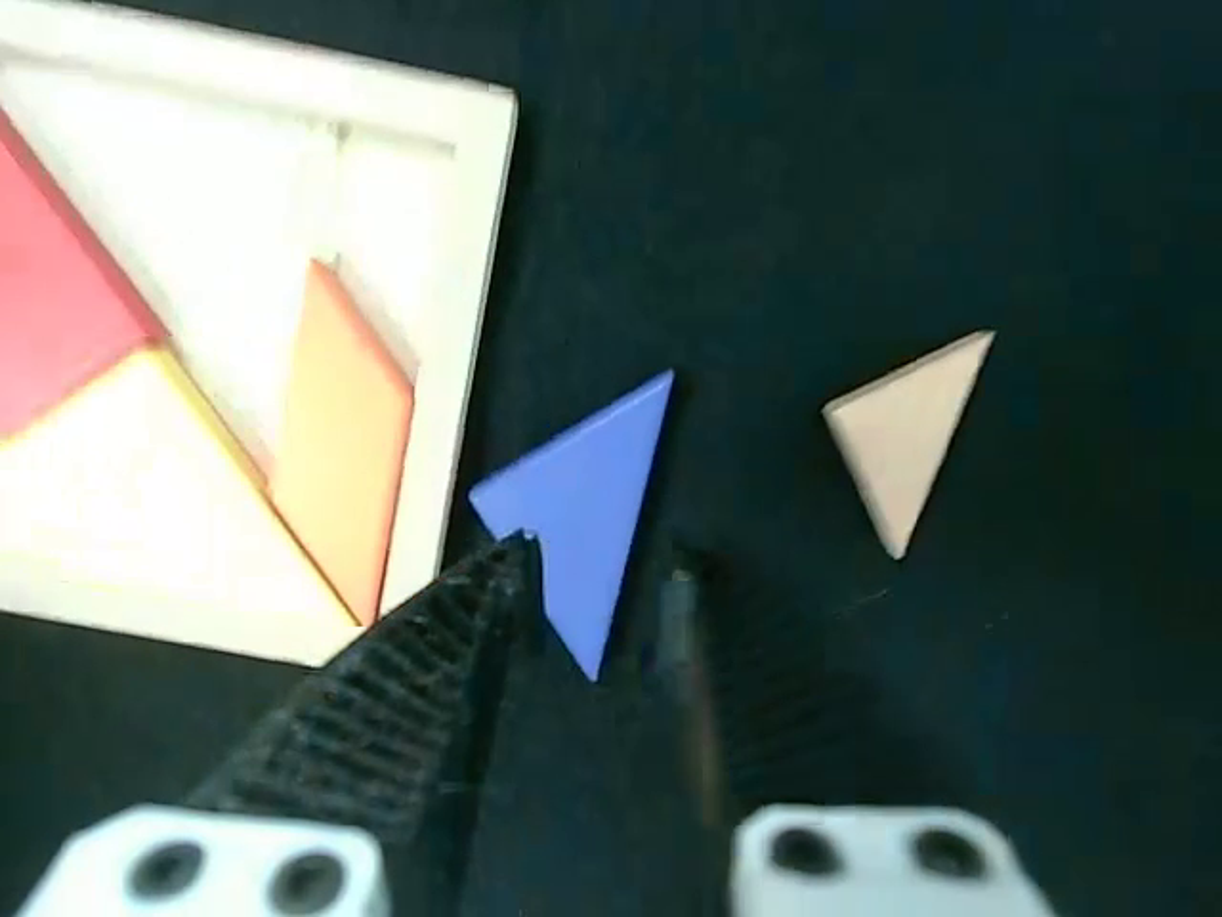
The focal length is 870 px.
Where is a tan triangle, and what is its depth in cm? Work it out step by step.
Location: (907, 438)
Opposite edges: (834, 399), (947, 446)
Apparent size = √((947 - 834)² + (446 - 399)²) = 122 px
Physical size ≈ 2.4 cm
Distance = focal length · physical size / apparent size = 870 · 2.4 / 122 = 17.1 cm
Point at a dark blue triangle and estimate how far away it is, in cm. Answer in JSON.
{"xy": [583, 507], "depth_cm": 17.6}
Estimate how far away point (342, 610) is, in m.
0.179
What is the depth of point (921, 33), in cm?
17.3
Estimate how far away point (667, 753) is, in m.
0.193
